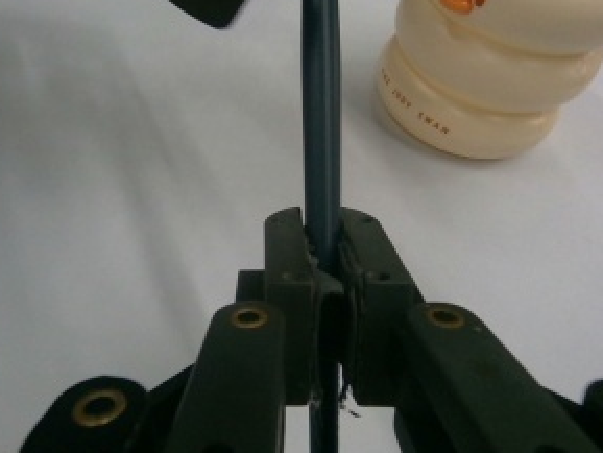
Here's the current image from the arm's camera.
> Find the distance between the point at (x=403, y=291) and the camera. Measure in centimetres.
Somewhere near 7.4 cm.
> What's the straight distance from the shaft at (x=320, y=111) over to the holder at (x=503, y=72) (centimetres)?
Roughly 15.9 cm in a straight line.
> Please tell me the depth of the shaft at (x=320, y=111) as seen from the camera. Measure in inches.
Somewhere near 3.1 in.
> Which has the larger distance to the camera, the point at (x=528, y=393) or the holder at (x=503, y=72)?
The holder at (x=503, y=72) is farther.
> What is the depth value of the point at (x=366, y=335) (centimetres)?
7.5 cm from the camera.
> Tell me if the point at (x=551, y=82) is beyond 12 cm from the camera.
Yes
